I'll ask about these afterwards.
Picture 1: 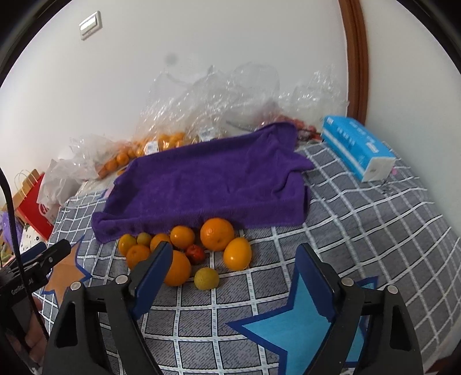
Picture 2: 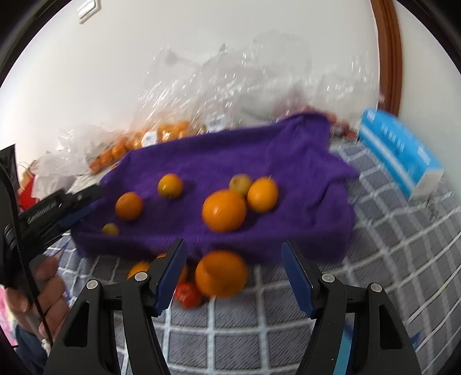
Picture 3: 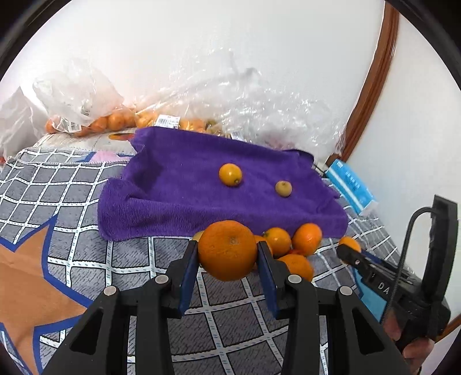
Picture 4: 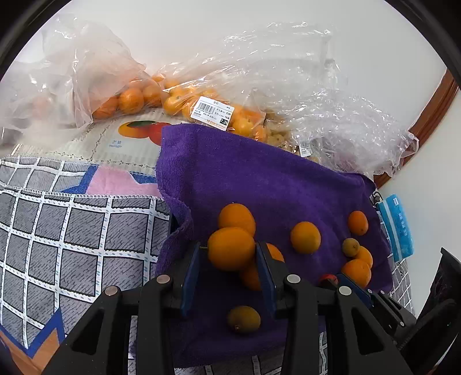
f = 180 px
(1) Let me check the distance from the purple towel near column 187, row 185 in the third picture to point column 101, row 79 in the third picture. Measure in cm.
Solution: 27 centimetres
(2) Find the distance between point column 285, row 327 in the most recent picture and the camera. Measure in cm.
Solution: 12 centimetres
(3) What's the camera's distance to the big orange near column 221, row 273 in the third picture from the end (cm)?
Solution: 12 centimetres
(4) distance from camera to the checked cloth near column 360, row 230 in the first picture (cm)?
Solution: 19 centimetres
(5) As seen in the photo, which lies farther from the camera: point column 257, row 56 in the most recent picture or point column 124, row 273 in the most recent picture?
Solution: point column 257, row 56 in the most recent picture
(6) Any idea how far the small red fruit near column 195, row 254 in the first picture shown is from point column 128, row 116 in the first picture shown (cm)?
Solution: 50 centimetres
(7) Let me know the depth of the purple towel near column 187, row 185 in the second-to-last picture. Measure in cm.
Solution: 24 centimetres
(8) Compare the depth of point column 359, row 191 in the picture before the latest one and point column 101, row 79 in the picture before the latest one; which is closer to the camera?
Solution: point column 101, row 79 in the picture before the latest one
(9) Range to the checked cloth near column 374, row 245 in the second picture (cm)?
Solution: 13 centimetres
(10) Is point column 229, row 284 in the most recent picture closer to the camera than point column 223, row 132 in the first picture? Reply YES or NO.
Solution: YES
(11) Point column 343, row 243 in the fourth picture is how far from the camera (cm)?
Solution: 20 centimetres
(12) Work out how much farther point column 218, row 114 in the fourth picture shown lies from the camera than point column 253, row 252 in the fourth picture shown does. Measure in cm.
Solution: 11 centimetres
